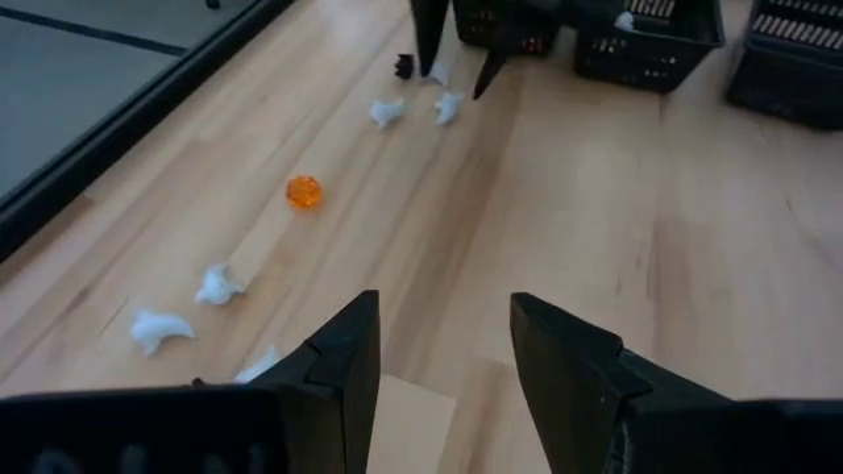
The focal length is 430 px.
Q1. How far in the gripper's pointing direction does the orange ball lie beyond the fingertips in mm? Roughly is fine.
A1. 189 mm

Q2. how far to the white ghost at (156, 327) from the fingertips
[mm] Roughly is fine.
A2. 201 mm

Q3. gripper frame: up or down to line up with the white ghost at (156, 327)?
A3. down

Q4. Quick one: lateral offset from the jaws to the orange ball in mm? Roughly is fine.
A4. 93 mm left

